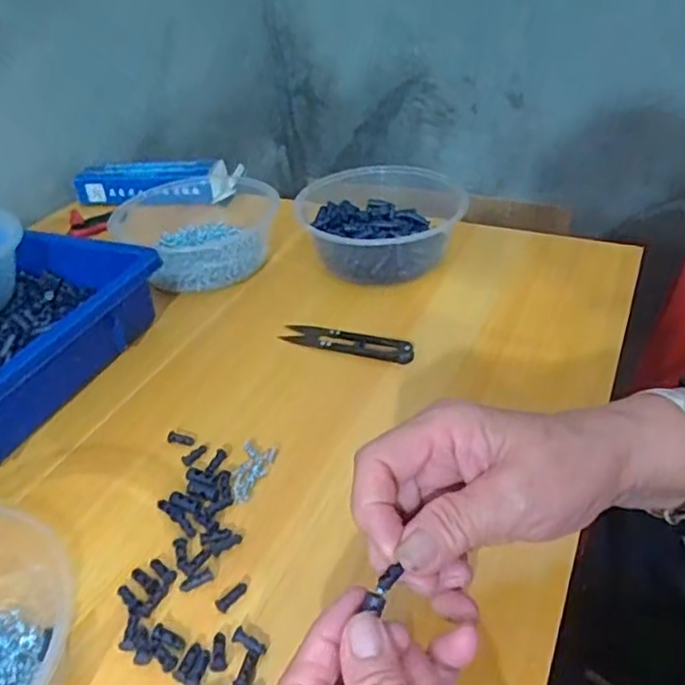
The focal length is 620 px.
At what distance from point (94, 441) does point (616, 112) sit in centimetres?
80.7

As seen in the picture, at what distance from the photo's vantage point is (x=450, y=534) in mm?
234

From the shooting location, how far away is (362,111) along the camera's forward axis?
3.241 ft

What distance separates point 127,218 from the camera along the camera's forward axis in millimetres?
646

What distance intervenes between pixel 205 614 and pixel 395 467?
0.13 metres

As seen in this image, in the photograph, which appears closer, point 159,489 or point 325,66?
point 159,489

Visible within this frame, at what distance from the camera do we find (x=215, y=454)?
380 mm

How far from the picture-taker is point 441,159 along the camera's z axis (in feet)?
3.28

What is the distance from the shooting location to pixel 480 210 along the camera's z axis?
1.02 meters

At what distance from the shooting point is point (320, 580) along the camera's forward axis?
307 mm

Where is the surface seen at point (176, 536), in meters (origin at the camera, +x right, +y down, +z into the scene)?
(-0.088, 0.103, 0.332)

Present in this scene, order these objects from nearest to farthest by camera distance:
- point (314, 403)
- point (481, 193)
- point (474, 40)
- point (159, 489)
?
point (159, 489) < point (314, 403) < point (474, 40) < point (481, 193)

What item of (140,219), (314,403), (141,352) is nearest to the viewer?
(314,403)

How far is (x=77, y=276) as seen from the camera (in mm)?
513

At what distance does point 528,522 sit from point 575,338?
0.25 metres

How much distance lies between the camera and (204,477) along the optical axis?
0.36 meters

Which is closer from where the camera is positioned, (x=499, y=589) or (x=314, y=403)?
(x=499, y=589)

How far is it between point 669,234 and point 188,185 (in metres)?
0.70

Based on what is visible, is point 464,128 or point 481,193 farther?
point 481,193

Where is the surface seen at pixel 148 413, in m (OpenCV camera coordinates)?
(-0.129, 0.047, 0.416)

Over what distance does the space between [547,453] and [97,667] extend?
0.22 metres

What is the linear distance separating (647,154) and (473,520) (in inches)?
34.55

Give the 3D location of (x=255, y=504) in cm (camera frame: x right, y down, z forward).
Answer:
(-4.8, 9.0, 34.7)
